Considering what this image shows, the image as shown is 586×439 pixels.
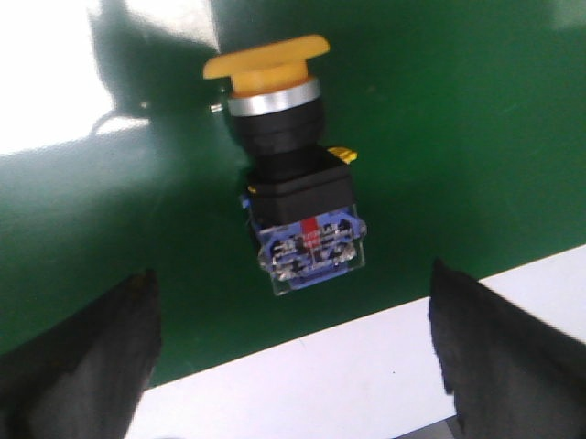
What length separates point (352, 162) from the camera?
0.597ft

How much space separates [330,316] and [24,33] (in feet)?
0.510

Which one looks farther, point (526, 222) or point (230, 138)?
point (526, 222)

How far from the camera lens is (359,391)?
28.4 centimetres

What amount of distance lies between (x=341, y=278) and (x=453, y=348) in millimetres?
93

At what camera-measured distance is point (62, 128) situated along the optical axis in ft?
0.505

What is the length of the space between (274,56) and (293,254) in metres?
0.067

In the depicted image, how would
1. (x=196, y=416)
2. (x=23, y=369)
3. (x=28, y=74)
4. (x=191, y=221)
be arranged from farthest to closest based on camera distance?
(x=196, y=416), (x=191, y=221), (x=28, y=74), (x=23, y=369)

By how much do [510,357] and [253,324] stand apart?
0.124 m

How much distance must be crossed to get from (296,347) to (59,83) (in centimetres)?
18.9

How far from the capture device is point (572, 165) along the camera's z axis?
0.668ft

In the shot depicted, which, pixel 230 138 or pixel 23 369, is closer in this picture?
pixel 23 369

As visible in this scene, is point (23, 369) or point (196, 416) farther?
point (196, 416)

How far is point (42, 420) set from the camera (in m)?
0.065

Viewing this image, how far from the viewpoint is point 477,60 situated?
7.10 inches

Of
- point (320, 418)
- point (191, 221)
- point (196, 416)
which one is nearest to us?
point (191, 221)

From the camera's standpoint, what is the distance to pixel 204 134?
16.6 cm

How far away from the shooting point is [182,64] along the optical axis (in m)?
0.159

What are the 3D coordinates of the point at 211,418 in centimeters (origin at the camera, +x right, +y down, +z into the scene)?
(-4.8, 12.8, 26.4)

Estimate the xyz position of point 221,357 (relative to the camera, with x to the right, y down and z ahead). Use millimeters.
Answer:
(-30, 66, 188)

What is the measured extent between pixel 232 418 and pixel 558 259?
221 mm

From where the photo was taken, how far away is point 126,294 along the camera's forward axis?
98 mm

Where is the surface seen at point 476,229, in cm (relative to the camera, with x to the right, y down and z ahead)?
(8.2, 1.3, 20.3)
